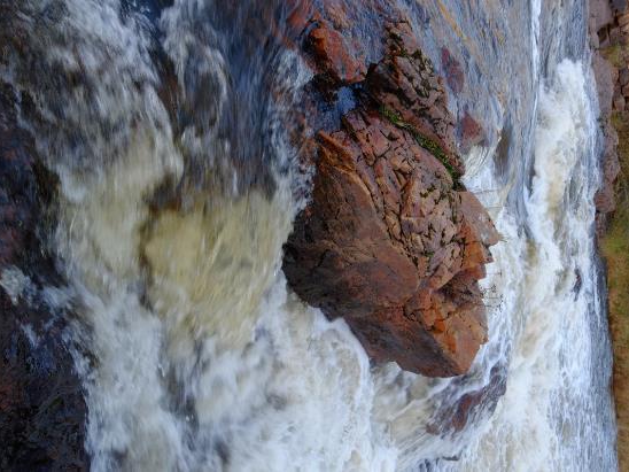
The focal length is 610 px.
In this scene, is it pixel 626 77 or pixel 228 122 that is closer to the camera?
pixel 228 122

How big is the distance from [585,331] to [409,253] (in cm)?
678

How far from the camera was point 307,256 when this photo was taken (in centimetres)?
450

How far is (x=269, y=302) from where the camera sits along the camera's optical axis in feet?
15.4

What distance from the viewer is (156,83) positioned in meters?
3.64

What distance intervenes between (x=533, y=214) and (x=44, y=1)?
23.2ft

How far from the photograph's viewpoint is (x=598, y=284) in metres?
10.7

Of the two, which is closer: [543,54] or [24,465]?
[24,465]

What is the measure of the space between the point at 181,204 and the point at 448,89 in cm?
257

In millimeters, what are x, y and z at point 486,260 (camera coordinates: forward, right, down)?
(5074, 1425, 200)

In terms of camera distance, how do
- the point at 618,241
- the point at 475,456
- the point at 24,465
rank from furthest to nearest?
the point at 618,241
the point at 475,456
the point at 24,465

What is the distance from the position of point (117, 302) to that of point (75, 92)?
4.35ft

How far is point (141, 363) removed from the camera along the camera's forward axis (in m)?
4.08

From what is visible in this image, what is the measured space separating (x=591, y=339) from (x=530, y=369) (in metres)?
2.27

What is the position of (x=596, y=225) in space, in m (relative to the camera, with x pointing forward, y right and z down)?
(10.57, 4.88, -0.18)

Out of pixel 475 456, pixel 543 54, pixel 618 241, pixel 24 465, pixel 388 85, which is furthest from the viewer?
pixel 618 241

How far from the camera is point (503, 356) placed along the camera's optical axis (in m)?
7.13

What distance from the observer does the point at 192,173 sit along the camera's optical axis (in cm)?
389

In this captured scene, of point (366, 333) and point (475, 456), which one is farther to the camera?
point (475, 456)

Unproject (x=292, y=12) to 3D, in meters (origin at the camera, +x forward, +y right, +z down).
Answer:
(3.86, -0.14, -1.41)

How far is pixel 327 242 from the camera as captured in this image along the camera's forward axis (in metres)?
4.37

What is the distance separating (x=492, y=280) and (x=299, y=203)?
3.58 metres

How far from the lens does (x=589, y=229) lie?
1025cm
